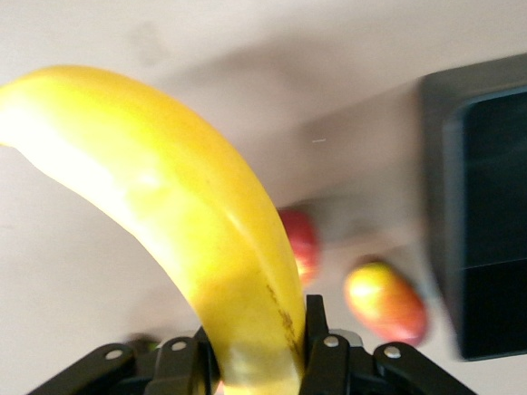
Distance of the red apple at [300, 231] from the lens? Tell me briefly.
About 30.7cm.
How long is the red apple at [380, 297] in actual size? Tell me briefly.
9.8cm end to end.
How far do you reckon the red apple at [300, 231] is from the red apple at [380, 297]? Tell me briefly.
About 11.4cm, straight-line.
